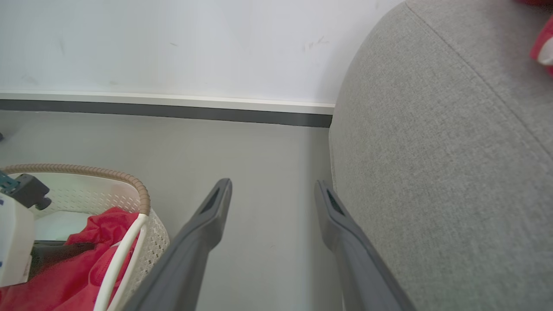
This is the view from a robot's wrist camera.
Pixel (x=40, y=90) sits 53.7 centimetres from the camera.
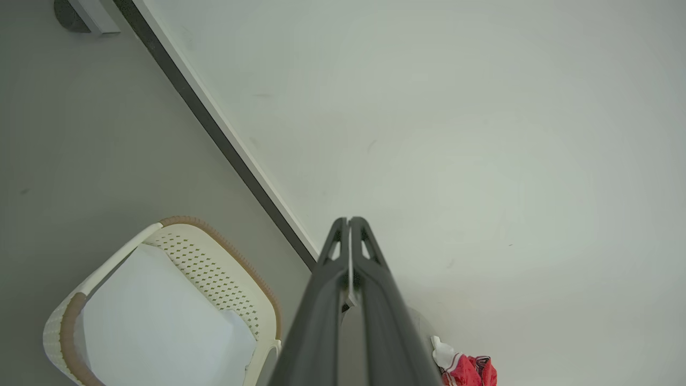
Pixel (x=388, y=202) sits 69.1 centimetres from the camera.
